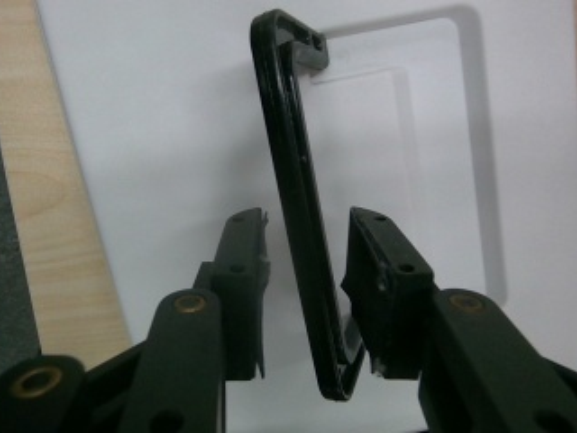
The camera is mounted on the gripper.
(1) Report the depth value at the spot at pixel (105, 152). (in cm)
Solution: Around 13.4 centimetres
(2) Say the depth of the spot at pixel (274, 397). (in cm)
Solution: Around 15.4 centimetres
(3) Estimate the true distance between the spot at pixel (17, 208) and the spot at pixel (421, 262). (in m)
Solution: Around 0.154 metres
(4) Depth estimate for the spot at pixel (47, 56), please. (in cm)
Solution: Around 13.1 centimetres
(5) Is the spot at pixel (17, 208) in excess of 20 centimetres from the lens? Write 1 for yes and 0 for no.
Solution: 0
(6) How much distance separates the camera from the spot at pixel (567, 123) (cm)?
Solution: Around 14.5 centimetres
